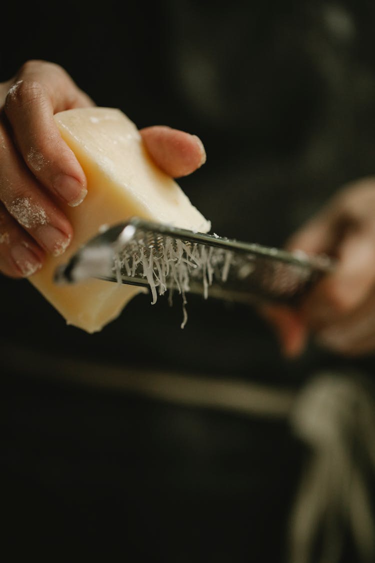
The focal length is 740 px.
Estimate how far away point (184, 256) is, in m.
0.396
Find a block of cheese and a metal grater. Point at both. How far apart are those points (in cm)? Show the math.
Block of cheese: at (110, 205), depth ≈ 38.5 cm
Metal grater: at (194, 264), depth ≈ 40.1 cm
Difference in the image plane ≈ 5.3 cm
Depth difference = 40.1 - 38.5 = 1.6 cm
Straight-line distance = sqrt(difference in the image plane^2 + depth difference^2) = sqrt(5.3^2 + 1.6^2) = 5.5 cm
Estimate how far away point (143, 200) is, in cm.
38.4
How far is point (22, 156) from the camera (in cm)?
38.4
